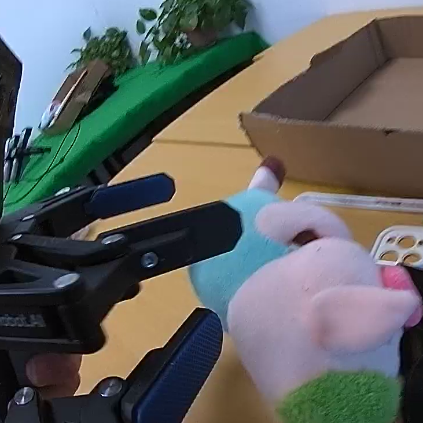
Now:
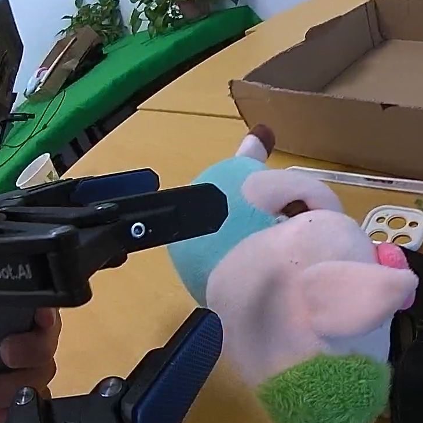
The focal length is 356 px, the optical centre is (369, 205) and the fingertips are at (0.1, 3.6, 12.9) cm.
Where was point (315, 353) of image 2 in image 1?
[327, 370]
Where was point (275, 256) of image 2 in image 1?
[288, 283]
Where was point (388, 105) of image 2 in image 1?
[390, 130]
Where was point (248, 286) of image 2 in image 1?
[264, 312]
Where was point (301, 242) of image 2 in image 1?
[312, 269]
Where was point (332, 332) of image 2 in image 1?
[342, 350]
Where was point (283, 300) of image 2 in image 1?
[297, 323]
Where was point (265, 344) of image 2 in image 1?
[282, 363]
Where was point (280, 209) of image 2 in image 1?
[291, 238]
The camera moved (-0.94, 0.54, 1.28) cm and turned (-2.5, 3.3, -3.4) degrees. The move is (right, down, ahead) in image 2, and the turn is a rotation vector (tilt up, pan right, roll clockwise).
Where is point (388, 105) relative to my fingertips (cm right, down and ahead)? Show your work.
Same point in image 1: (390, 130)
Lens distortion: small
Corrected for the turn = (390, 130) rotated by (2.5, -3.3, 3.4) degrees = (374, 115)
Parallax in x = 374 - 388 = -14 px
Pixels from centre = 374 - 369 = 5 px
Depth = (focal length × move right - pixels from centre × move ahead) / parallax = (356 × (-0.94) - 5 × 1.28) / (-14) = (-334.64 - 6.4) / (-14) = -341.04 / (-14) = 24.4 cm
Right of the camera ≈ 1.3 cm
Down from the camera ≈ -7.1 cm
From the fingertips = (right, down, depth) - fingertips = (1.3, -7.1, 24.4) - (0.1, 3.6, 12.9) = (1.2, -10.7, 11.5) cm
Between the fingers? no
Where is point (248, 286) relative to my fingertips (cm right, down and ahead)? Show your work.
Same point in image 1: (264, 312)
Lens distortion: large, but it has little effect on this depth
Corrected for the turn = (264, 312) rotated by (2.5, -3.3, 3.4) degrees = (237, 290)
Parallax in x = 237 - 248 = -11 px
Pixels from centre = 237 - 369 = -132 px
Depth = (focal length × move right - pixels from centre × move ahead) / parallax = (356 × (-0.94) - (-132) × 1.28) / (-11) = (-334.64 - (-168.96)) / (-11) = -165.68 / (-11) = 15.1 cm
Right of the camera ≈ -5.5 cm
Down from the camera ≈ 3.7 cm
From the fingertips = (right, down, depth) - fingertips = (-5.5, 3.7, 15.1) - (0.1, 3.6, 12.9) = (-5.6, 0.1, 2.2) cm
Between the fingers? no
